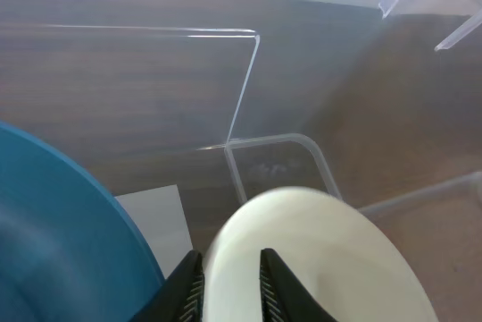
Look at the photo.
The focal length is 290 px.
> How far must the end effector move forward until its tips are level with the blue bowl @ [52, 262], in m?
0.021
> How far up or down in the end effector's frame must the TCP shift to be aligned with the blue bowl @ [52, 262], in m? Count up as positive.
-0.022
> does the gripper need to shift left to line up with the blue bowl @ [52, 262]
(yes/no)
yes
